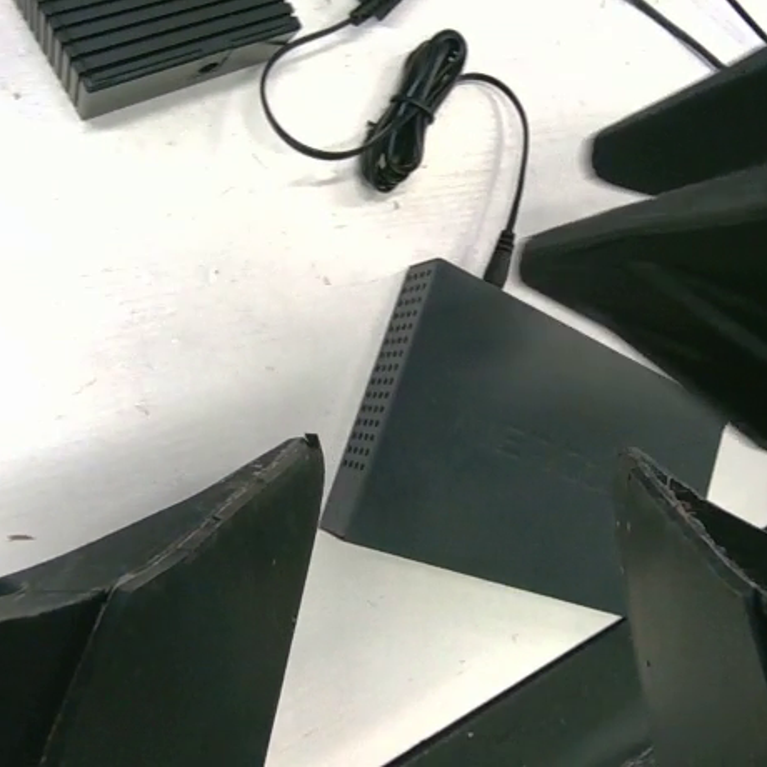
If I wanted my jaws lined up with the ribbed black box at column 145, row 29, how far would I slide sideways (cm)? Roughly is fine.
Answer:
That's 9 cm to the left.
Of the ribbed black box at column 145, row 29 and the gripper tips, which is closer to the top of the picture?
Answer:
The ribbed black box at column 145, row 29 is nearer the top of the picture than the gripper tips.
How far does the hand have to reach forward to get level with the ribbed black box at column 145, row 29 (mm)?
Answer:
The ribbed black box at column 145, row 29 is 115 mm ahead.
